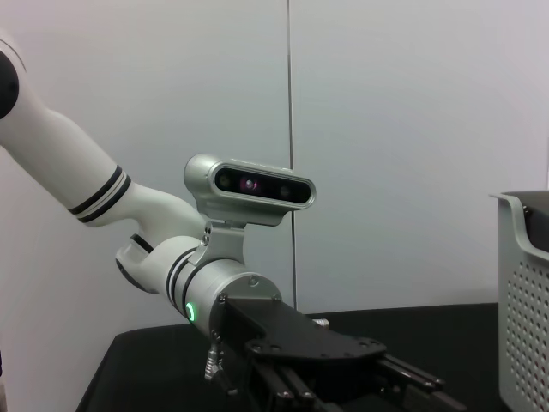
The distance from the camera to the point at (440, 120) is 75.1 cm.
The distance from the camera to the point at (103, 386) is 54.0 cm.
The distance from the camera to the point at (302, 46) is 72.6 cm.
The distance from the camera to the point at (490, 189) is 75.5 cm.
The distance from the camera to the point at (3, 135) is 35.5 cm.
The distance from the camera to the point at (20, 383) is 71.0 cm.
